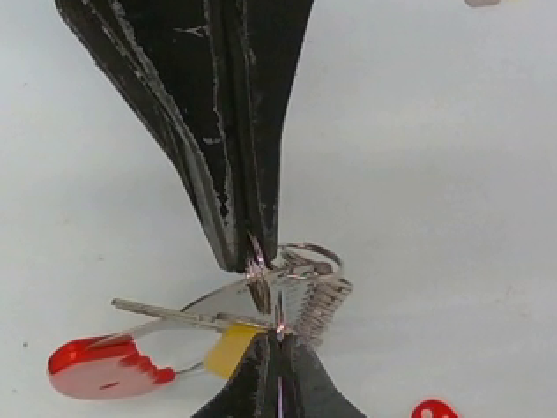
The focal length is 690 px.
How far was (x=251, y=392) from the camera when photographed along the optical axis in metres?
0.10

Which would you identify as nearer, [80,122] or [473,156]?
[80,122]

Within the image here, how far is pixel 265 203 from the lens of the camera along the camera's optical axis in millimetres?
154

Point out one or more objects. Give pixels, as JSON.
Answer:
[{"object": "yellow tag", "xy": [231, 351]}]

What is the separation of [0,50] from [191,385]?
18.3 centimetres

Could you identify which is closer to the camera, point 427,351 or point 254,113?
point 254,113

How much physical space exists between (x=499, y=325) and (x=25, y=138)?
0.24 meters

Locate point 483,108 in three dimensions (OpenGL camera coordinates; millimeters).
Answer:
(113, 55, -384)

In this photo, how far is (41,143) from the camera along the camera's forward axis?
32.4 cm

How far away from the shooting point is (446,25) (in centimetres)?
40.0

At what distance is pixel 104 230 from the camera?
31.5cm

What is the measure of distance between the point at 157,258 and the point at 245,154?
179mm

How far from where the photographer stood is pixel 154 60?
12.2cm

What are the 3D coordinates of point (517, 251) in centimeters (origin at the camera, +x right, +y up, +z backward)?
(12.4, -2.2, -35.6)

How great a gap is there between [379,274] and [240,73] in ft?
0.71

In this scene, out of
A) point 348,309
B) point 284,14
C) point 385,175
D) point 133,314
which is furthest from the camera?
point 385,175

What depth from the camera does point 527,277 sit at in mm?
352

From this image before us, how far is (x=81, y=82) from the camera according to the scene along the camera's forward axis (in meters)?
0.34
